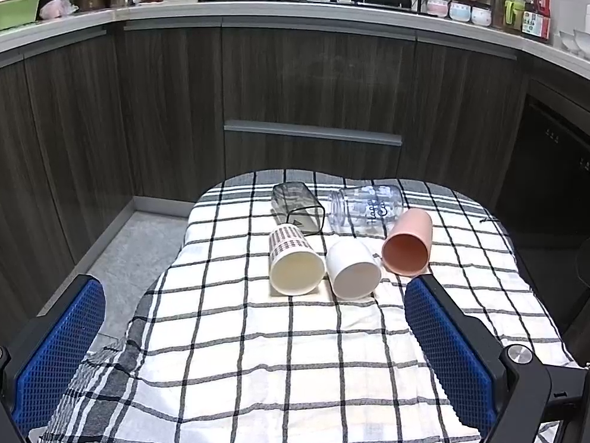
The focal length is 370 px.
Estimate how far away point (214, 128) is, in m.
1.239
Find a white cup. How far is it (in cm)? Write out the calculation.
Location: (352, 268)
Edges: (327, 275), (378, 260)
Size in pixels = sqrt((378 - 327)^2 + (275 - 260)^2) = 53 px
True size ≈ 6.9 cm
Distance from the camera = focal length * true size / size in pixels = 370 * 6.9 / 53 = 48.2 cm
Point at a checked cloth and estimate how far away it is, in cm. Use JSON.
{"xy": [259, 395], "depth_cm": 33.8}
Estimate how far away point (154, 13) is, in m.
1.065
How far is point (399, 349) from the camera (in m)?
0.384
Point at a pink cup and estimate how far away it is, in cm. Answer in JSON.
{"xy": [408, 243], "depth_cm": 51.5}
